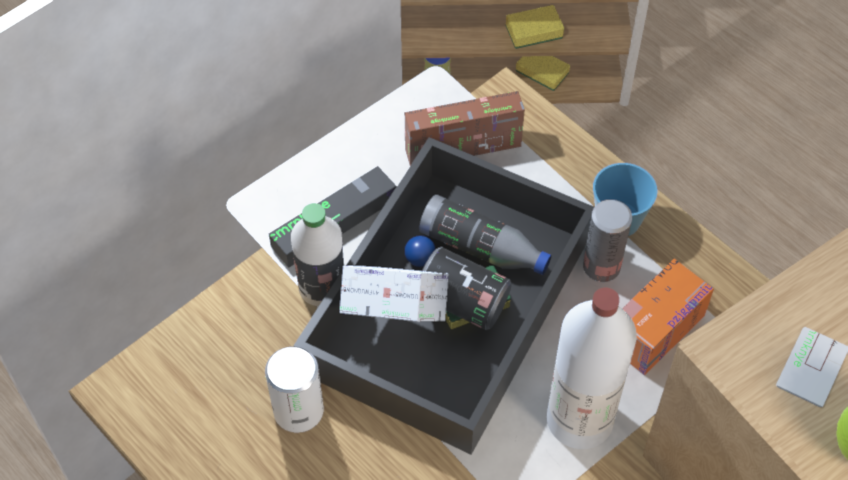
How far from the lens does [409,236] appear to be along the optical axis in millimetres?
1973

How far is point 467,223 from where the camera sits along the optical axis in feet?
6.286

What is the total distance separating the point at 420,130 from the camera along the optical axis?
77.52 inches

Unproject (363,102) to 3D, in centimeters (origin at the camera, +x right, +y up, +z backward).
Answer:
(-10.6, 24.2, -243.5)

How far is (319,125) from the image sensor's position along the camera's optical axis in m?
2.379

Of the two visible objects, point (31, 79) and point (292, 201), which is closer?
point (31, 79)

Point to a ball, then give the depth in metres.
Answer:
[419,250], 1.913 metres

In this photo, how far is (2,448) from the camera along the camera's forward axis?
9.036 feet

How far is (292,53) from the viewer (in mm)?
2181

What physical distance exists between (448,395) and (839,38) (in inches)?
75.15

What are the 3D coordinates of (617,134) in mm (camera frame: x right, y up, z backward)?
(443, 242, -3176)

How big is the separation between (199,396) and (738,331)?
71.9cm

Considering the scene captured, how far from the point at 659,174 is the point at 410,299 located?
1484 mm

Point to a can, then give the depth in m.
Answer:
(607,240), 1.841 m

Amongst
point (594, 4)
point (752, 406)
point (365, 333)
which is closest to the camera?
point (752, 406)

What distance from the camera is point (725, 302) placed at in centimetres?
191.9

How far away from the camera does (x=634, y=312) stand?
1.823 meters

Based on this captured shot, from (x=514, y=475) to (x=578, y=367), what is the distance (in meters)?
0.228

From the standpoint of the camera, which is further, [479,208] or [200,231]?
[200,231]
